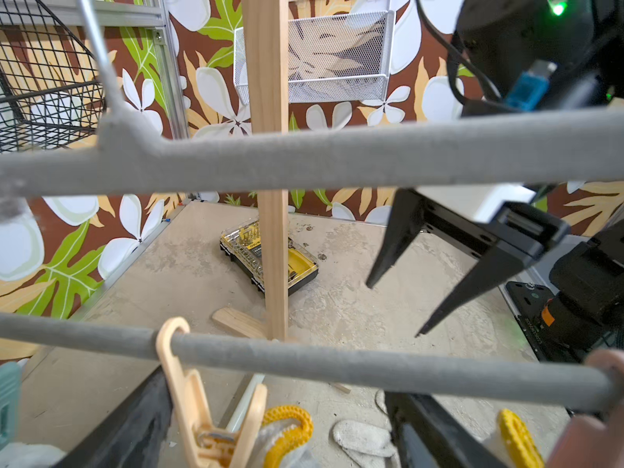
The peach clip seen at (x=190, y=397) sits 3.2 cm from the gripper's fingertips.
